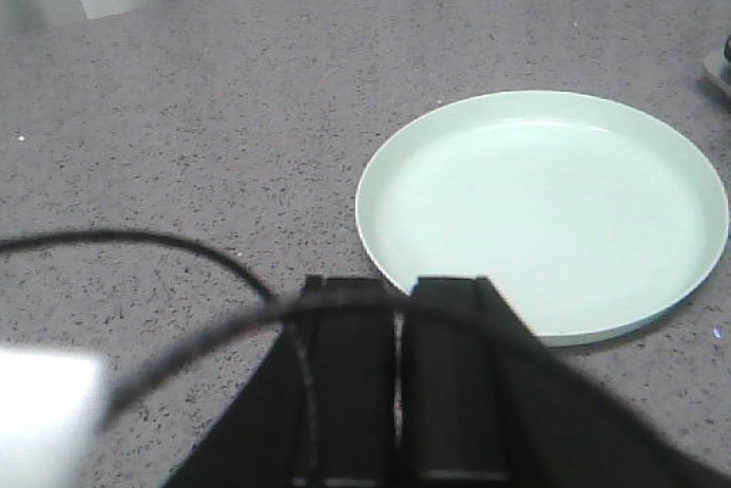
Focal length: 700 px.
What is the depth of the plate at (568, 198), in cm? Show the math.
Real size ≈ 17.9 cm
Edges: (380, 149), (710, 270)
Apparent size = √((710 - 380)² + (270 - 149)²) = 351 px
Depth = focal length · real size / apparent size = 700 · 17.9 / 351 = 35.7 cm
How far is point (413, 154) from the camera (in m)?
0.406
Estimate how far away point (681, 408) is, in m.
0.277
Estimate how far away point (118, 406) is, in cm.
30.5
